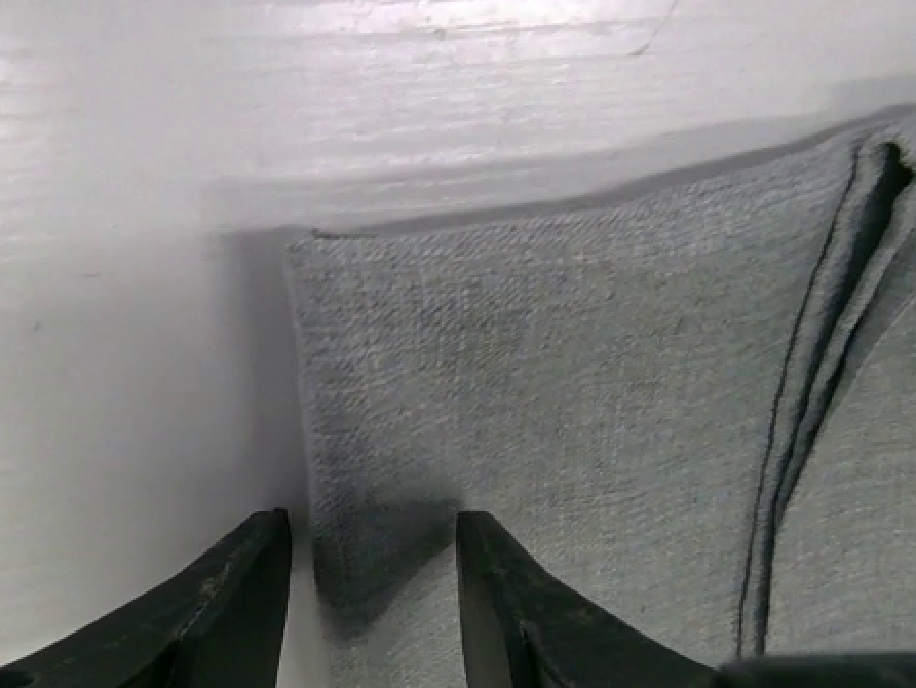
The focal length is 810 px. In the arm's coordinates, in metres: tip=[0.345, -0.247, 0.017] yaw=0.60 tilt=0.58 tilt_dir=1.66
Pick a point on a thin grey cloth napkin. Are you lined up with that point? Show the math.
Thin grey cloth napkin: pixel (750, 395)
Going straight down, the gripper lands at: (369, 521)
Gap right in the picture ~ 0.084 m
Gap up in the picture ~ 0.015 m
Picture right, in the arm's axes = (cos(yaw), sin(yaw)) = (cos(0.60), sin(0.60)) = (0.825, 0.565)
Picture up, in the arm's axes = (-sin(yaw), cos(yaw)) = (-0.565, 0.825)
Move = gap right * picture right + gap up * picture up = 0.084 * (0.825, 0.565) + 0.015 * (-0.565, 0.825) = (0.061, 0.060) m
Goal = tip + move = (0.345, -0.247) + (0.061, 0.060) = (0.406, -0.187) m
Length of the move = sqrt(0.061**2 + 0.060**2) = 0.086 m
Lined up (within 0.02 m)? 0.086 >= 0.02, so no
